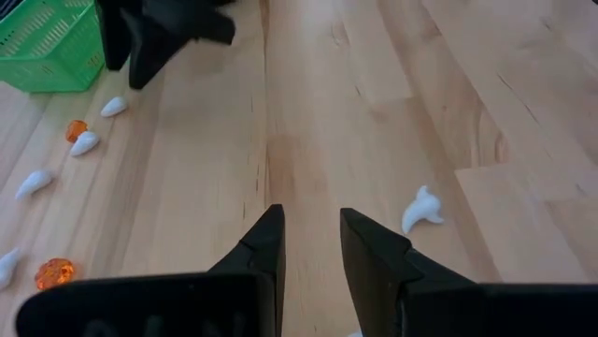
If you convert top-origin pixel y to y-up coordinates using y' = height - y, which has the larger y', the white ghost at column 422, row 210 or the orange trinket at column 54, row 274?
The white ghost
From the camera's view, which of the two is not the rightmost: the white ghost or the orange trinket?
The orange trinket
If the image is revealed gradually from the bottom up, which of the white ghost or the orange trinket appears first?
The orange trinket
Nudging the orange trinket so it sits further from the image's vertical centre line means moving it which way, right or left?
Left
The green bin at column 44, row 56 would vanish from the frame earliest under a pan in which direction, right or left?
Right
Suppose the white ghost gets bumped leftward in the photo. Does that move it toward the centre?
Yes
